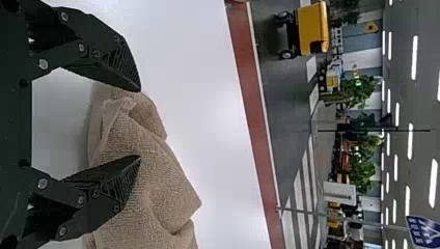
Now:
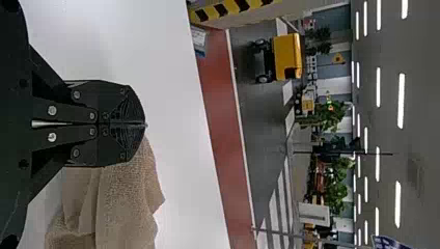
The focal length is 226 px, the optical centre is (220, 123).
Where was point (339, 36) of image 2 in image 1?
[369, 4]
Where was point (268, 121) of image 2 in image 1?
[291, 100]
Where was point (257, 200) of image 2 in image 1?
[282, 180]
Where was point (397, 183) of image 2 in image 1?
[434, 160]
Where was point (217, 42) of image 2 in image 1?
[238, 16]
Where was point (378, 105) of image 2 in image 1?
[413, 77]
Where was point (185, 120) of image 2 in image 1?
[220, 95]
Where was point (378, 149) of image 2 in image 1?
[411, 126]
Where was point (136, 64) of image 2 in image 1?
[165, 28]
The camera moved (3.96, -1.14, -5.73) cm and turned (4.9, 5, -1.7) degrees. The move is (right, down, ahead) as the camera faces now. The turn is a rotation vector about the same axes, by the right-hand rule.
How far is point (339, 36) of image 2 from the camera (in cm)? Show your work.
In image 1: (369, 4)
Lens distortion: small
With the camera's turn undone = (369, 4) rotated by (-4.9, -5, 1.7) degrees = (340, 37)
Disparity in x = 340 - 339 = 1 px, too small to triangulate
Estimated depth ≈ 1218.5 cm
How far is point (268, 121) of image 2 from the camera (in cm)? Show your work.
In image 1: (291, 100)
Lens distortion: small
With the camera's turn undone = (291, 100) rotated by (-4.9, -5, 1.7) degrees = (270, 121)
Disparity in x = 270 - 268 = 2 px, too small to triangulate
Estimated depth ≈ 469.3 cm
